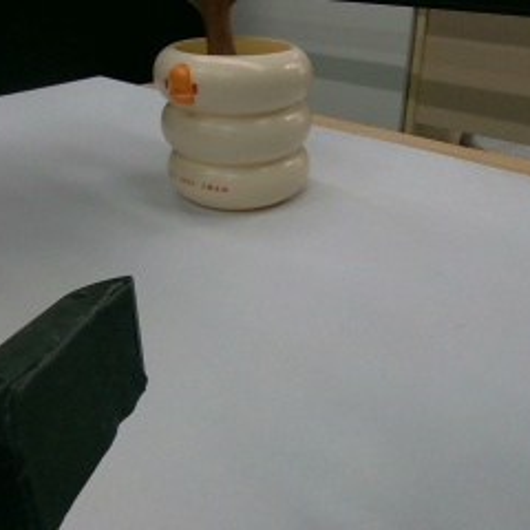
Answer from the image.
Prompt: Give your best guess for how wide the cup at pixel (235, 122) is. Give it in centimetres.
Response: 9.7 cm

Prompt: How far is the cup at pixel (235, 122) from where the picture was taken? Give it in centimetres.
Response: 29.7 cm

